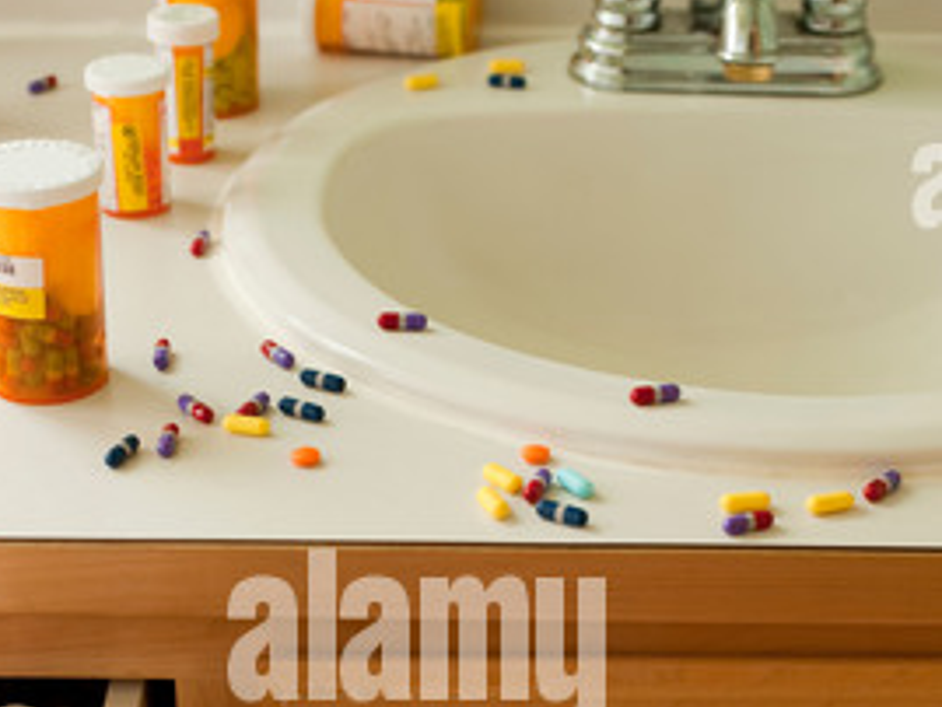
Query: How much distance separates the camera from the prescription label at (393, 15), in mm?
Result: I'd estimate 1350 mm.
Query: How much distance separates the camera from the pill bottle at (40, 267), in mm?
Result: I'd estimate 1079 mm.
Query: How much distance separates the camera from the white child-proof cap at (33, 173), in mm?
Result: I'd estimate 1083 mm.
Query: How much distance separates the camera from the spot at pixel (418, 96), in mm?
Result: I'd estimate 1312 mm.
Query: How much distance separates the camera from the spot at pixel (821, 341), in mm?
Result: I'd estimate 1293 mm.
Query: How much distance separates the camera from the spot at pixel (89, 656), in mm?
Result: I'd estimate 1068 mm.
